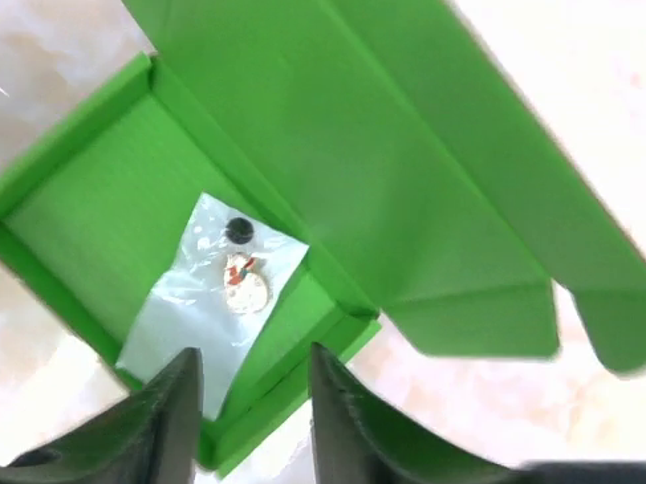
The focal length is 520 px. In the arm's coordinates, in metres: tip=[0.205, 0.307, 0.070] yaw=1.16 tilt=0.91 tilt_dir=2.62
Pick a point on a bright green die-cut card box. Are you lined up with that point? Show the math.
Bright green die-cut card box: pixel (324, 97)
Spot straight below the gripper: (237, 343)
Error right in the image: about 0.013 m
Error up in the image: about 0.066 m
Image right, in the arm's axes = (cos(yaw), sin(yaw)) = (cos(1.16), sin(1.16)) = (0.399, 0.917)
Image up, in the arm's axes = (-sin(yaw), cos(yaw)) = (-0.917, 0.399)
Move = error right * image right + error up * image up = 0.013 * (0.399, 0.917) + 0.066 * (-0.917, 0.399) = (-0.055, 0.038) m
Target = tip + move = (0.205, 0.307) + (-0.055, 0.038) = (0.150, 0.345) m
Distance to move = sqrt((-0.055)^2 + 0.038^2) = 0.067 m
Lined up (within 0.02 m)? 0.067 >= 0.02, so no
